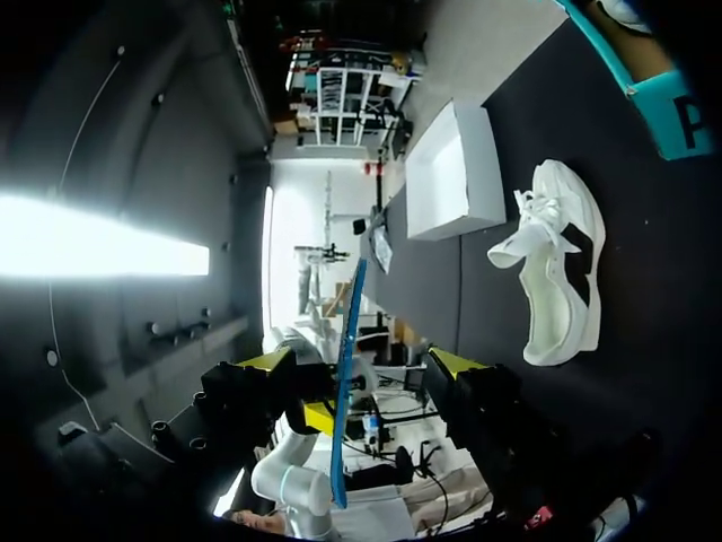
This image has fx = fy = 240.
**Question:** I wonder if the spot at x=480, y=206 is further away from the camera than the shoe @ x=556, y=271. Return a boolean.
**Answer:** True

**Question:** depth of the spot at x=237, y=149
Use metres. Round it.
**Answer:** The z-distance from the camera to the spot at x=237, y=149 is 4.15 metres.

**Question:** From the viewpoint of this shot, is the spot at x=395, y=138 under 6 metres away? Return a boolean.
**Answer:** True

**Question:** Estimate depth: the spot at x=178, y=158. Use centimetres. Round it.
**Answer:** The spot at x=178, y=158 appears at a camera distance of 231 centimetres.

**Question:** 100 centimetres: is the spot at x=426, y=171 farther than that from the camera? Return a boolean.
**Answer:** False

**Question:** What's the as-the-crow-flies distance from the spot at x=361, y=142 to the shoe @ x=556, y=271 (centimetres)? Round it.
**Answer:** The 3D distance between the spot at x=361, y=142 and the shoe @ x=556, y=271 comes to 530 centimetres.

